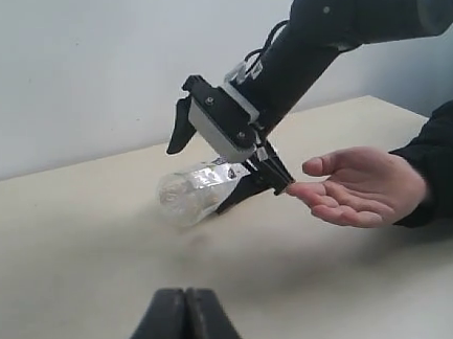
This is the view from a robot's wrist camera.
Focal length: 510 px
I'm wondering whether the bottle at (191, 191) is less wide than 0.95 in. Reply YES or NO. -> NO.
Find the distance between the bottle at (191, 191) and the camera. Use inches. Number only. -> 22.8
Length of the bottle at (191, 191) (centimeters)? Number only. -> 10.5
